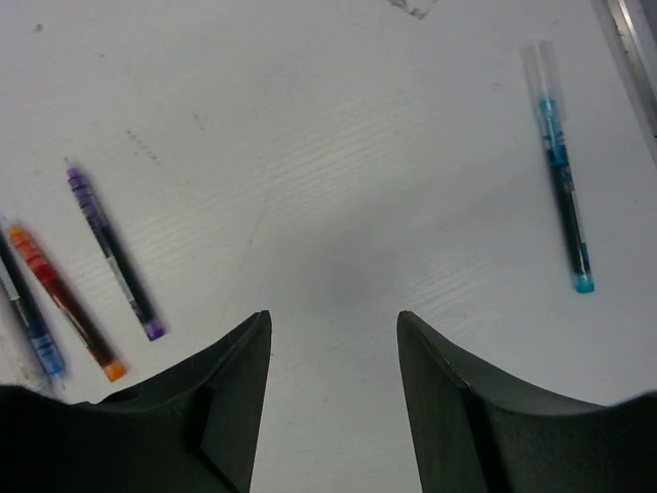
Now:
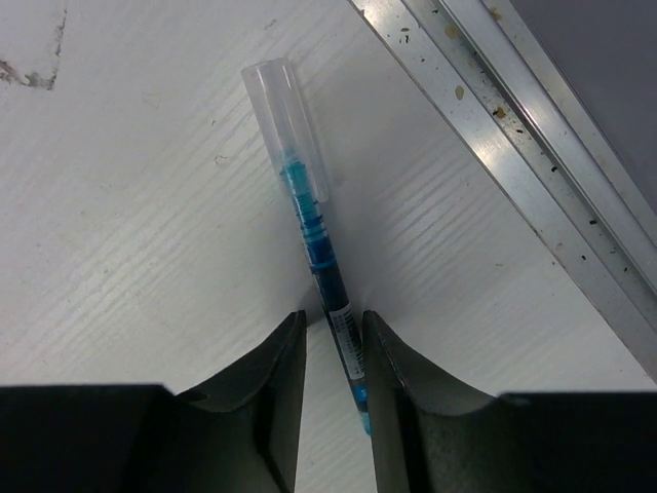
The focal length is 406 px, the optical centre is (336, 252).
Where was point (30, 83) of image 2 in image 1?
[411, 13]
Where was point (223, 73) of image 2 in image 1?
[518, 39]
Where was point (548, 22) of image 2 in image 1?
out of view
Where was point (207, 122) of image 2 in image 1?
[498, 63]
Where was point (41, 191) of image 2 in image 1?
[385, 71]
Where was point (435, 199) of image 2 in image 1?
[610, 147]
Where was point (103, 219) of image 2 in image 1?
[412, 98]
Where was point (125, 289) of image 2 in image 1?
[403, 146]
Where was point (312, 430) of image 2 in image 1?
[477, 286]
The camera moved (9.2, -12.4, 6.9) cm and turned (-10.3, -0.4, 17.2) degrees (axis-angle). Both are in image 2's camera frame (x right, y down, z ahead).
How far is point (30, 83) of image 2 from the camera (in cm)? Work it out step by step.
Match in image 1: (411, 13)
Lens distortion: small
Corrected for the turn = (411, 13) rotated by (10.3, 0.4, -17.2) degrees = (328, -112)
Shift in x = 328 - 30 = 298 px
Pixels from centre = 328 - 336 = -8 px
Depth = (focal length * move right - pixels from centre * move ahead) / shift = (406 * 9.2 - (-8) * 6.9) / 298 = (3735.2 - (-55.2)) / 298 = 3790.4 / 298 = 12.7 cm
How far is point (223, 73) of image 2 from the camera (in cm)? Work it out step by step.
Match in image 1: (518, 39)
Lens distortion: small
Corrected for the turn = (518, 39) rotated by (10.3, 0.4, -17.2) degrees = (453, -119)
Shift in x = 453 - 223 = 230 px
Pixels from centre = 453 - 336 = 117 px
Depth = (focal length * move right - pixels from centre * move ahead) / shift = (406 * 9.2 - 117 * 6.9) / 230 = (3735.2 - 807.3) / 230 = 2927.9 / 230 = 12.7 cm
